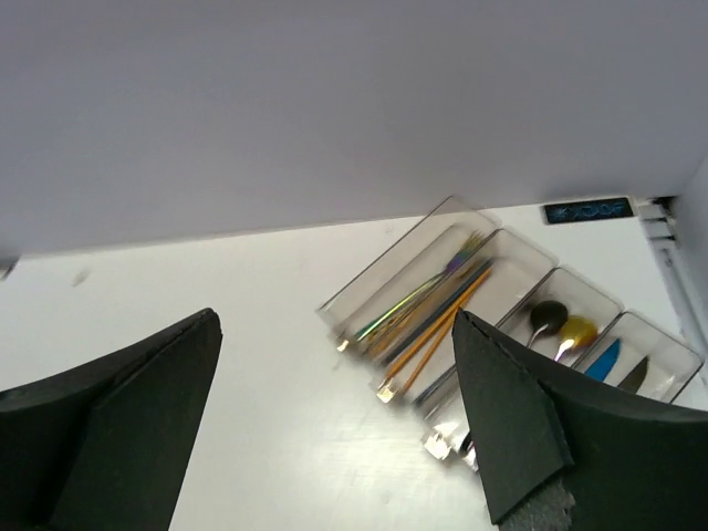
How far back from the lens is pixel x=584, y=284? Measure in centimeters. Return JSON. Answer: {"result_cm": 45.6}
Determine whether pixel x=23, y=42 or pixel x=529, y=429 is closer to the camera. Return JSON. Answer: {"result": "pixel x=529, y=429"}
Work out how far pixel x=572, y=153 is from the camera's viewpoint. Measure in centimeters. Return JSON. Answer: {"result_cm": 51.8}
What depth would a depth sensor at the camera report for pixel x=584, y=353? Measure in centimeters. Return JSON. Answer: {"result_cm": 47.0}
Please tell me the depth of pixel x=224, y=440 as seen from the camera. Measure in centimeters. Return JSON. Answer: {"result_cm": 51.5}
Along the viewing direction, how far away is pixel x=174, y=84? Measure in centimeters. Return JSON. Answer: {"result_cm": 45.4}
